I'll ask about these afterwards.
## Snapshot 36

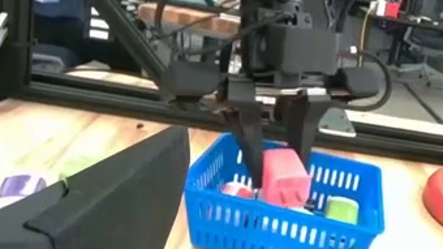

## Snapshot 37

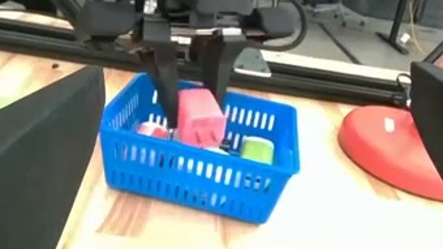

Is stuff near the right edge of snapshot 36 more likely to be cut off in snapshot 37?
no
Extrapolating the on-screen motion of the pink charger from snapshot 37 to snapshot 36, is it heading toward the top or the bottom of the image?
the bottom
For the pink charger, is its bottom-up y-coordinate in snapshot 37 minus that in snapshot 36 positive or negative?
positive
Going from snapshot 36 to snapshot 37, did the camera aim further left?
no
